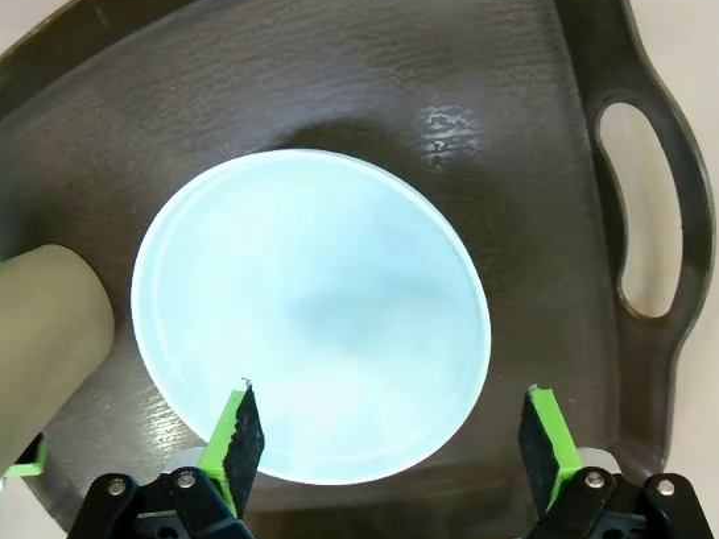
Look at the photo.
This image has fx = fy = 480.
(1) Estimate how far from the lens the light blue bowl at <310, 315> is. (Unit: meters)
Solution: 0.18 m
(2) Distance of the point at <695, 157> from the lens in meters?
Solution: 0.13 m
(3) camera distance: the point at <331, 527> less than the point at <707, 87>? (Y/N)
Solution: N
